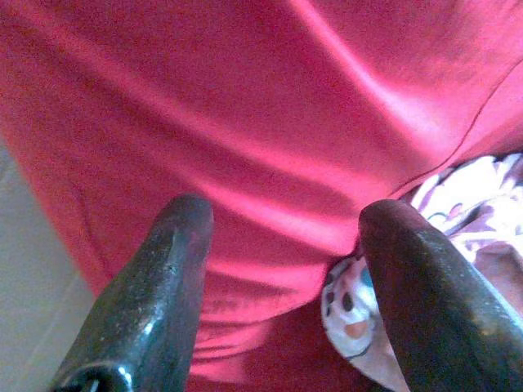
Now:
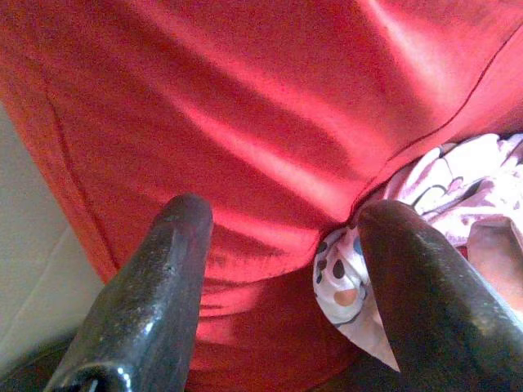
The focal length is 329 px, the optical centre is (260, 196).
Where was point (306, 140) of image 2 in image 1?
[312, 197]
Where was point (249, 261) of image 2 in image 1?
[257, 302]
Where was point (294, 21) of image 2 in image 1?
[299, 105]
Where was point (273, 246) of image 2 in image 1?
[280, 285]
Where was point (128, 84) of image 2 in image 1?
[146, 169]
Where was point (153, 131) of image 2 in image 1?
hidden
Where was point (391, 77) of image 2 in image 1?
[390, 138]
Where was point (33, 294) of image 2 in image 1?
[41, 341]
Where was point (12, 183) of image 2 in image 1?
[22, 235]
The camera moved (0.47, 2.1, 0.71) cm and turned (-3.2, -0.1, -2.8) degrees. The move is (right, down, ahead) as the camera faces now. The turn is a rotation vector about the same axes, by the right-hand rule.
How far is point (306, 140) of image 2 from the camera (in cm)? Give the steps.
In image 1: (312, 197)
Lens distortion: small
With the camera's turn undone = (312, 197) rotated by (3.2, 0.1, 2.8) degrees = (313, 181)
Shift in y = 181 - 140 = 41 px
Pixels from centre = 181 - 196 = -15 px
Depth = (focal length * move down - pixels from centre * move ahead) / shift = (329 * 2.1 - (-15) * 0.71) / 41 = (690.9 - (-10.65)) / 41 = 701.55 / 41 = 17.1 cm
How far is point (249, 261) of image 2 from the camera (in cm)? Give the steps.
In image 1: (257, 302)
Lens distortion: small
With the camera's turn undone = (257, 302) rotated by (3.2, 0.1, 2.8) degrees = (253, 282)
Shift in y = 282 - 261 = 21 px
Pixels from centre = 282 - 196 = 86 px
Depth = (focal length * move down - pixels from centre * move ahead) / shift = (329 * 2.1 - 86 * 0.71) / 21 = (690.9 - 61.06) / 21 = 629.84 / 21 = 30.0 cm
